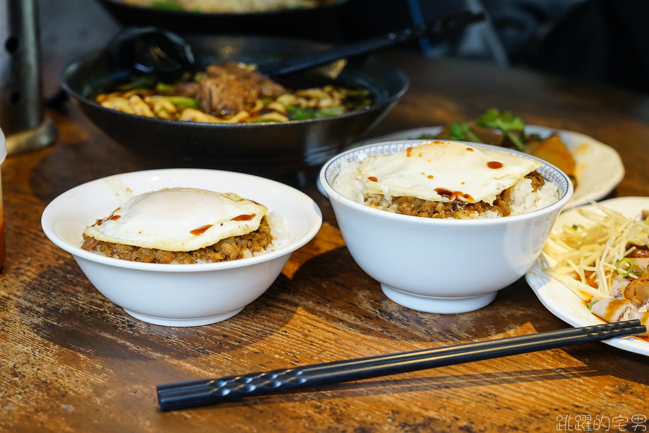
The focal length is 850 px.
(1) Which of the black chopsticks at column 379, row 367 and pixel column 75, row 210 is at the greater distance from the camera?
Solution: Pixel column 75, row 210
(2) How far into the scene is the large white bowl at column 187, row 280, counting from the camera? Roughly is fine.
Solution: Around 387 millimeters
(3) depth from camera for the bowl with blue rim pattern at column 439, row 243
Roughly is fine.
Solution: Around 403 millimeters
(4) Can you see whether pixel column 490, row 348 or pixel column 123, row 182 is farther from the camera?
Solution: Pixel column 123, row 182
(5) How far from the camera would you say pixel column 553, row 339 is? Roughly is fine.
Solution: Around 384 millimeters
